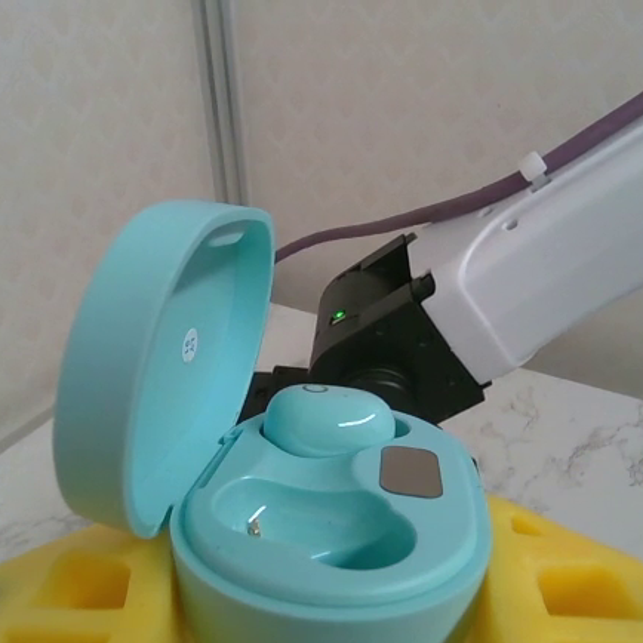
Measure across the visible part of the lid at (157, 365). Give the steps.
Actual size: about 3.6 cm
Edges: (108, 523), (208, 203)
Apparent size = sqrt((208 - 108)^2 + (523 - 203)^2) = 335 px
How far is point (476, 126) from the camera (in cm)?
64.7
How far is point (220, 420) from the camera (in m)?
0.10
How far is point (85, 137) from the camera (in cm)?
61.4
